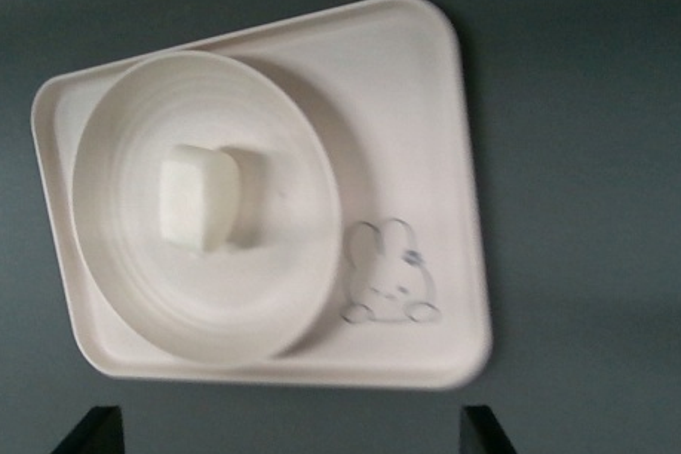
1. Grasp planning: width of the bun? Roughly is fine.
5 cm
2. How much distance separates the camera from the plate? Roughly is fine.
40 cm
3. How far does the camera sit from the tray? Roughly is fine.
32 cm
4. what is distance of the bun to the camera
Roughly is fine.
32 cm
